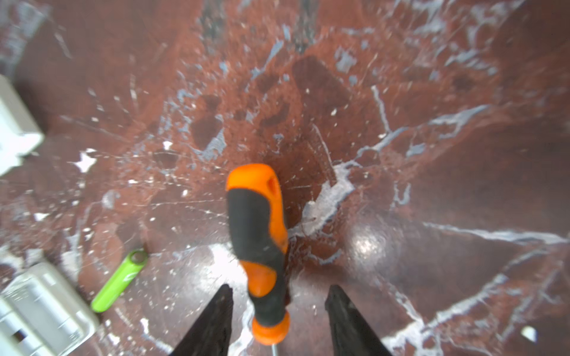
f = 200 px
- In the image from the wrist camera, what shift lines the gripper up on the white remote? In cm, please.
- 14.1 centimetres left, 3.1 centimetres down.
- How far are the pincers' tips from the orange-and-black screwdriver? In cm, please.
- 3.2 centimetres.
